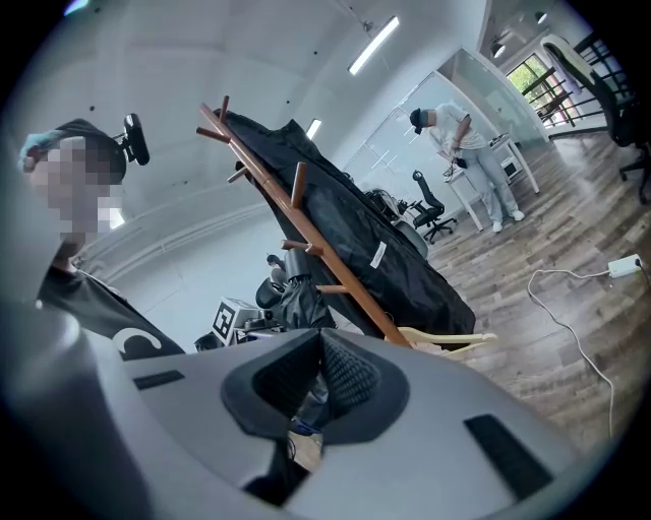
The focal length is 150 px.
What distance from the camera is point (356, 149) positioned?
3195 millimetres

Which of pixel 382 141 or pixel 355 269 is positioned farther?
pixel 382 141

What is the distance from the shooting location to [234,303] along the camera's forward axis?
23.3 cm

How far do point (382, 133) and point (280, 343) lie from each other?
13.031 ft

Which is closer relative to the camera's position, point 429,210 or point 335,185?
point 335,185

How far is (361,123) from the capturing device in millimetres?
2829

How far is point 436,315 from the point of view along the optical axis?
0.280 meters

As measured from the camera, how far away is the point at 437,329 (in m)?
0.294

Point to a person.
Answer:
(473, 153)

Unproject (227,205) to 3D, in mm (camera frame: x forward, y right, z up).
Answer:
(2887, -2098, 1104)

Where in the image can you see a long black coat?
(376, 245)

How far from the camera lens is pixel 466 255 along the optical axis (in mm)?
1440

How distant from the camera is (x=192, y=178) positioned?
2282 mm

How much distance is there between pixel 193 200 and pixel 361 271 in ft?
11.527

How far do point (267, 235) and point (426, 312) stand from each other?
3662mm

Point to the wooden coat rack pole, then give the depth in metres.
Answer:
[326, 245], 0.310 metres

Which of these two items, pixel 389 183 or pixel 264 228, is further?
pixel 264 228

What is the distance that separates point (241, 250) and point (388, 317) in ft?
10.961

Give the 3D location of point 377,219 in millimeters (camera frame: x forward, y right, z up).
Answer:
(310, 111, 79)

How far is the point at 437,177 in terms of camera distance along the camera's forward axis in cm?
240.7
